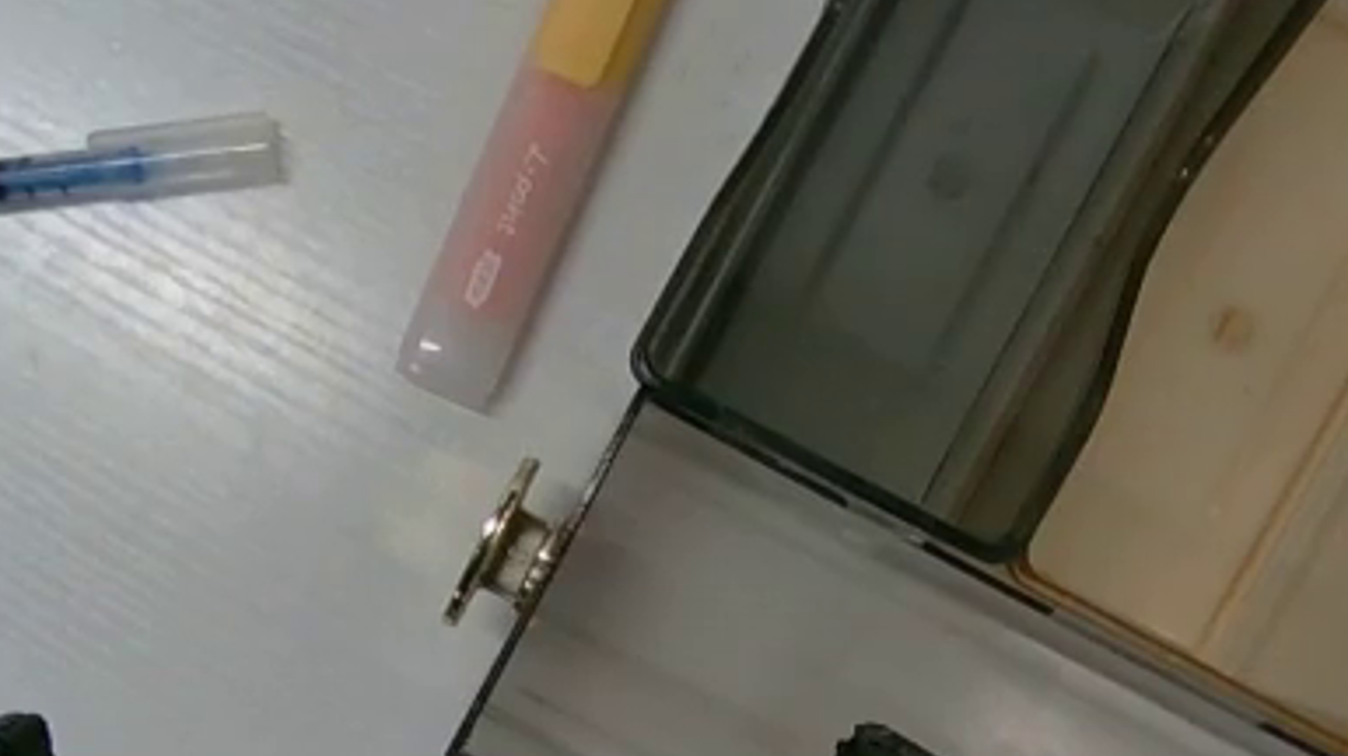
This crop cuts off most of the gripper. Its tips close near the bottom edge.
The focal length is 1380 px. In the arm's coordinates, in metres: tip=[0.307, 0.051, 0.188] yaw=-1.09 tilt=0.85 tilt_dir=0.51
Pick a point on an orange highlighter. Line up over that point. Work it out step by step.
Orange highlighter: at (593, 33)
Where the gripper would land: (495, 639)
Error right in the picture ≈ 0.022 m
Error up in the picture ≈ 0.134 m
Picture right, in the arm's axes = (cos(yaw), sin(yaw)) = (cos(-1.09), sin(-1.09)) = (0.462, -0.887)
Picture up, in the arm's axes = (-sin(yaw), cos(yaw)) = (0.887, 0.462)
Move = error right × picture right + error up × picture up = 0.022 × (0.462, -0.887) + 0.134 × (0.887, 0.462) = (0.129, 0.042) m
Target = tip + move = (0.307, 0.051) + (0.129, 0.042) = (0.436, 0.093) m
Distance to move = √(0.129² + 0.042²) = 0.136 m
Already lined up (within 0.02 m)? 0.136 ≥ 0.02, so no
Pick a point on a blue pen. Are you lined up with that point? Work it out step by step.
Blue pen: at (152, 162)
Where the gripper would land: (495, 639)
Error right in the picture ≈ -0.079 m
Error up in the picture ≈ 0.111 m
Picture right, in the arm's axes = (cos(yaw), sin(yaw)) = (cos(-1.09), sin(-1.09)) = (0.462, -0.887)
Picture up, in the arm's axes = (-sin(yaw), cos(yaw)) = (0.887, 0.462)
Move = error right × picture right + error up × picture up = -0.079 × (0.462, -0.887) + 0.111 × (0.887, 0.462) = (0.062, 0.121) m
Target = tip + move = (0.307, 0.051) + (0.062, 0.121) = (0.369, 0.172) m
Distance to move = √(0.062² + 0.121²) = 0.136 m
Lined up (within 0.02 m)? 0.136 ≥ 0.02, so no
